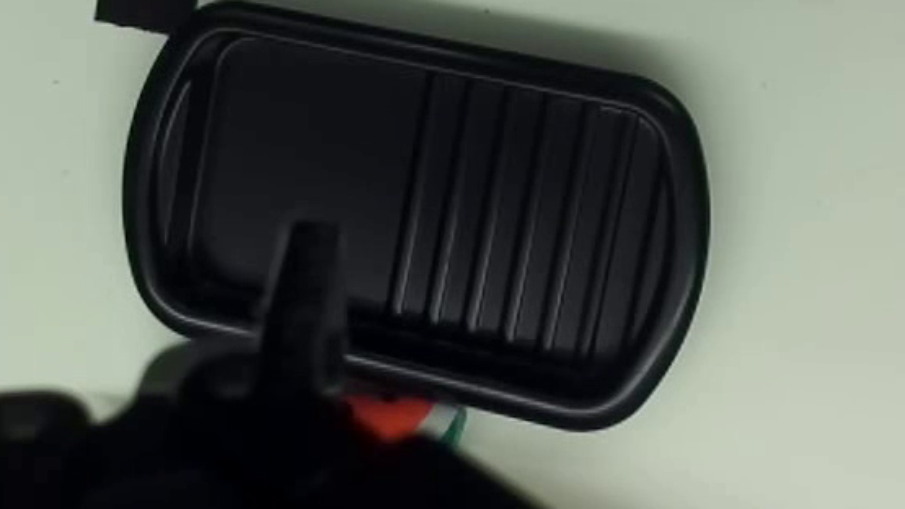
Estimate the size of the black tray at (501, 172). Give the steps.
Physical size ≈ 25.7 cm
Edge pixels: (127, 157), (701, 272)
Apparent size = √((701 - 127)² + (272 - 157)²) = 585 px
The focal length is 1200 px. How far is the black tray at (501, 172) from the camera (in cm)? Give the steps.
Depth = focal length · physical size / apparent size = 1200 · 25.7 / 585 = 52.7 cm
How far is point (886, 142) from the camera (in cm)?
50.7
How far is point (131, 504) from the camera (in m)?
0.11
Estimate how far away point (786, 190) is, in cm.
51.6
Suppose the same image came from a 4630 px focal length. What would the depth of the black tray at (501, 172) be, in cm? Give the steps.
Depth = focal length · physical size / apparent size = 4630 · 25.7 / 585 = 203.4 cm
